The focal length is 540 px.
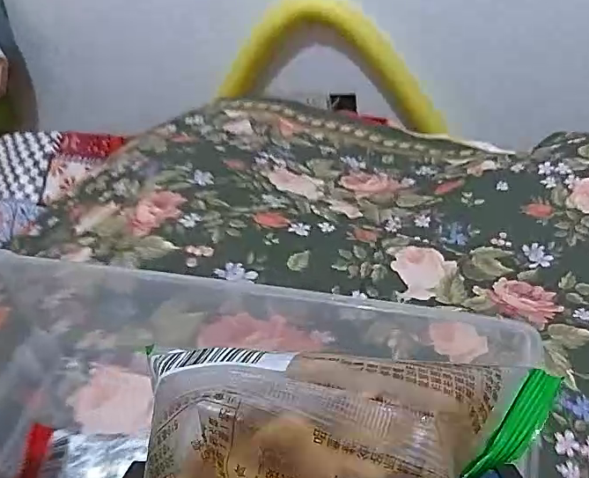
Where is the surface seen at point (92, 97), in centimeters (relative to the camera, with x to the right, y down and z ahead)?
(-59.4, -43.9, 151.3)

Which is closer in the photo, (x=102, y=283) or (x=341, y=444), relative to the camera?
(x=341, y=444)

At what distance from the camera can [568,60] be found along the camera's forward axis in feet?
3.723

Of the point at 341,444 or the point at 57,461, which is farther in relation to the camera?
the point at 57,461

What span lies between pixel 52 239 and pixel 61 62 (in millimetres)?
1259

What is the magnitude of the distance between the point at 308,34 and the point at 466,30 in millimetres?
373

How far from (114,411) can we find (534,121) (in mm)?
1273

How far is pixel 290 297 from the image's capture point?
7.94 inches

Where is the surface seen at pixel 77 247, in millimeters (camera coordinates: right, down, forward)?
(-158, 2, 379)

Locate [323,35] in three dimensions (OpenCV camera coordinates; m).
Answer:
(0.065, -0.500, 1.265)

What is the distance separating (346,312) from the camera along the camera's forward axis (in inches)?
7.73

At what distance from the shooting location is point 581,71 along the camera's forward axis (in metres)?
1.140

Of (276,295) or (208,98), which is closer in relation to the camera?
(276,295)

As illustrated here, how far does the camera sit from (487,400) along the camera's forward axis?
11.4cm

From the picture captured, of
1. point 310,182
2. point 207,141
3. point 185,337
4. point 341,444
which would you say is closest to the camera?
point 341,444

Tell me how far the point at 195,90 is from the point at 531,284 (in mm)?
1256

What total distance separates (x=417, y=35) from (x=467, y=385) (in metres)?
1.239

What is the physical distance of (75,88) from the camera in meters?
1.504

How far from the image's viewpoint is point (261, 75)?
4.482 ft

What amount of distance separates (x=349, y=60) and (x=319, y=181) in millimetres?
888

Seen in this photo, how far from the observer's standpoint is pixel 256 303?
207 mm

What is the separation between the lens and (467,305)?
314 millimetres

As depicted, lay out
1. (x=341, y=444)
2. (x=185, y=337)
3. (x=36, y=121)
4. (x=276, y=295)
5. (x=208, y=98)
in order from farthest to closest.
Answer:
(x=36, y=121)
(x=208, y=98)
(x=185, y=337)
(x=276, y=295)
(x=341, y=444)
